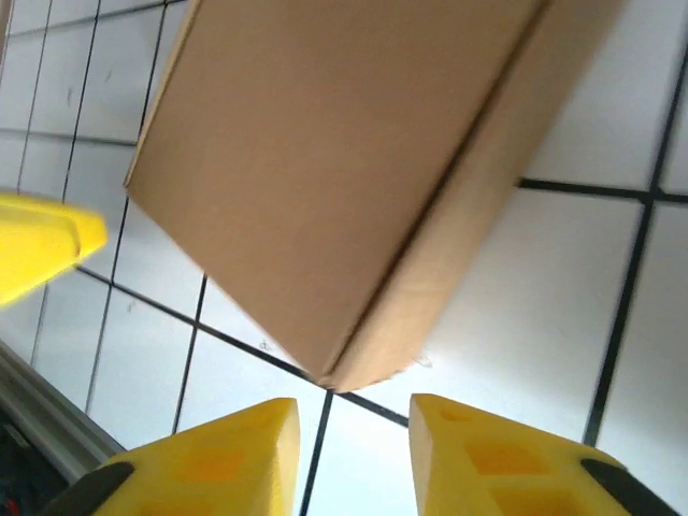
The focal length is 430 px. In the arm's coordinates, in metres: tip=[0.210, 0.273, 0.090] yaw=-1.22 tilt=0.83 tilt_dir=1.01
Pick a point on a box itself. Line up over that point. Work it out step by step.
Box itself: at (335, 147)
Spot straight below the gripper: (470, 381)
Gap right in the image ≈ -0.021 m
Gap up in the image ≈ 0.078 m
Image right, in the arm's axes = (cos(yaw), sin(yaw)) = (cos(-1.22), sin(-1.22)) = (0.344, -0.939)
Image up, in the arm's axes = (-sin(yaw), cos(yaw)) = (0.939, 0.344)
Move = gap right × image right + gap up × image up = -0.021 × (0.344, -0.939) + 0.078 × (0.939, 0.344) = (0.066, 0.047) m
Target = tip + move = (0.210, 0.273) + (0.066, 0.047) = (0.276, 0.320) m
Distance to move = √(0.066² + 0.047²) = 0.081 m
Lined up before moving (within 0.02 m)? 0.081 ≥ 0.02, so no
